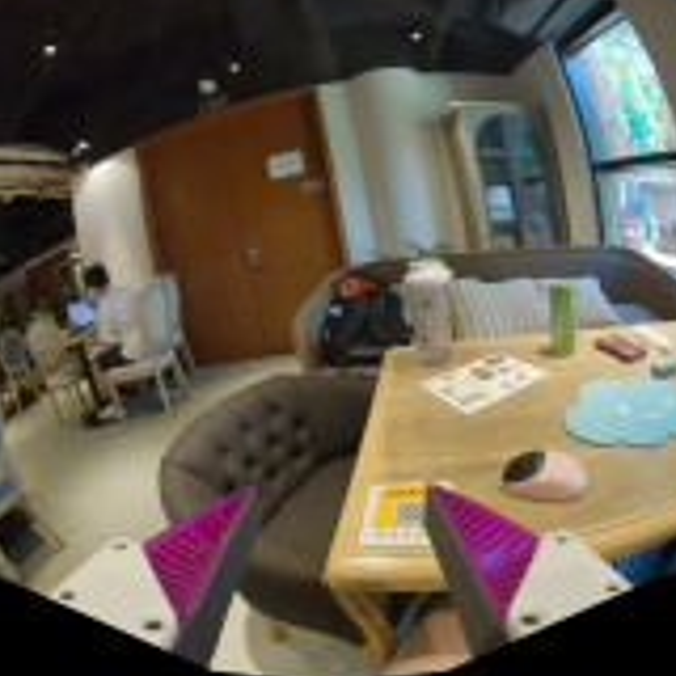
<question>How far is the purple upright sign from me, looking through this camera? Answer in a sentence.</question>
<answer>I don't see any purple upright sign in this image.</answer>
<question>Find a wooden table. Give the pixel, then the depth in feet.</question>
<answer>x=492, y=437, 1.6 feet</answer>
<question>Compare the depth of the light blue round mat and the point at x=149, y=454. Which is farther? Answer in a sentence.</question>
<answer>Given the light blue round mat and the point at x=149, y=454, the farther one from the lens is the point at x=149, y=454.</answer>
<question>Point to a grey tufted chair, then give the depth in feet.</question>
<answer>x=268, y=445, 2.8 feet</answer>
